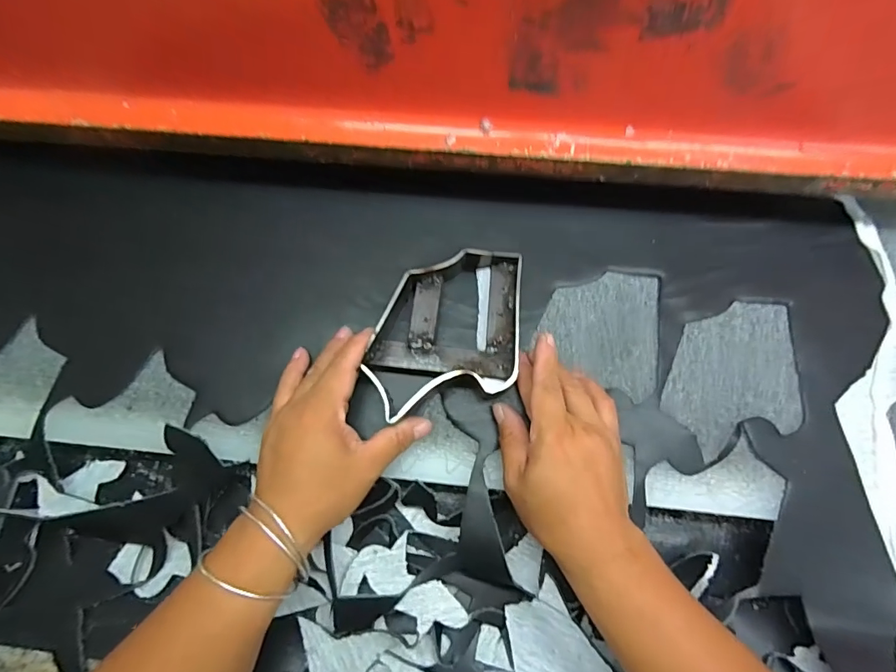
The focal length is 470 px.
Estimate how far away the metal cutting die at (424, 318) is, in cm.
36.0
